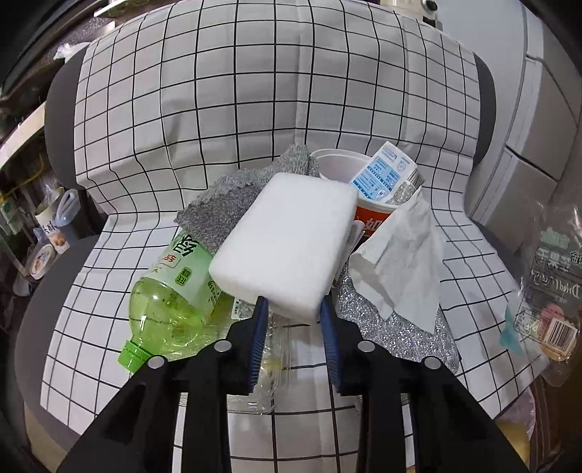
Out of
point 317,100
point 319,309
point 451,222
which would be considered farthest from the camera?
point 451,222

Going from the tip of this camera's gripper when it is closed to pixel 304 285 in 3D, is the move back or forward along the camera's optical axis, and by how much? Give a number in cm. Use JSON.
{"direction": "back", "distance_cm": 1.8}

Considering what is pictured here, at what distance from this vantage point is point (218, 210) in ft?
0.575

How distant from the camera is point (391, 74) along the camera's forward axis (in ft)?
0.724

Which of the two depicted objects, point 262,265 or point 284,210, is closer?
point 262,265

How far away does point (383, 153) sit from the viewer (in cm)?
25.9

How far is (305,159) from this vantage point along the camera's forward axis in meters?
0.212

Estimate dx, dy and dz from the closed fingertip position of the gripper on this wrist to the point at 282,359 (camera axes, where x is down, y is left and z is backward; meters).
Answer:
(0.056, 0.008, -0.037)

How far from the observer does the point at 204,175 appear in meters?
0.276

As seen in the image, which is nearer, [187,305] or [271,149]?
[187,305]

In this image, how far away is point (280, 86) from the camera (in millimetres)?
218

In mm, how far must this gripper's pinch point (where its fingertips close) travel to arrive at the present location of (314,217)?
56

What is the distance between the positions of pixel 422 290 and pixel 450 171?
28.6cm

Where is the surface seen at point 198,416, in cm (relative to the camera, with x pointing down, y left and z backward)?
(4.5, 2.5, -4.3)

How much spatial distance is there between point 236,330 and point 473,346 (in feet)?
0.806

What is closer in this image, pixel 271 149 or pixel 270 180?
pixel 270 180

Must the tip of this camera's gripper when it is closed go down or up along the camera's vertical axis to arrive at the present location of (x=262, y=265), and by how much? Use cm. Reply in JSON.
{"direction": "up", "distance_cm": 2.5}

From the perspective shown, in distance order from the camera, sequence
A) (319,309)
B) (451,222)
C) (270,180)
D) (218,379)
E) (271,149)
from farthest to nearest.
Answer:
(451,222) > (271,149) > (270,180) > (319,309) > (218,379)

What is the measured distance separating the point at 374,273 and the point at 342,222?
0.040 m

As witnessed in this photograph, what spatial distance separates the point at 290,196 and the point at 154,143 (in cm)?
20.8

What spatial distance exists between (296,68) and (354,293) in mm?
256

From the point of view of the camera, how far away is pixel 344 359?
72 mm

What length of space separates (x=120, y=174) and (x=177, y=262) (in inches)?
8.47

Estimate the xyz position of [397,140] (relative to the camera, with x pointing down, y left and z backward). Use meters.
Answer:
(-0.162, -0.158, -0.284)

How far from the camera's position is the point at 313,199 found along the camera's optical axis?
149 mm

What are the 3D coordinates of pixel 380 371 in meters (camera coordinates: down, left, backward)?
(0.041, -0.029, -0.062)

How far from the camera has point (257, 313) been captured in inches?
4.04
